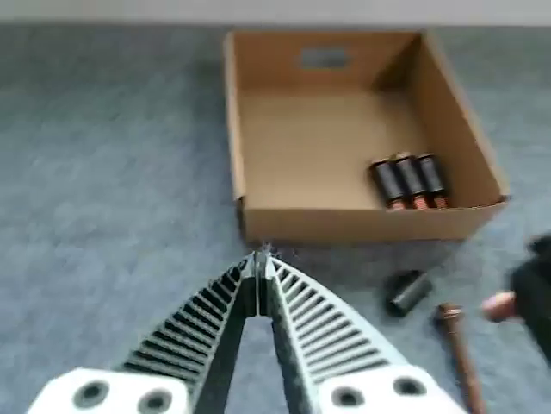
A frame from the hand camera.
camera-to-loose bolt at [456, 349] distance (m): 0.256
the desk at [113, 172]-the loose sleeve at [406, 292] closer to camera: loose sleeve
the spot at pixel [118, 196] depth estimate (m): 0.298
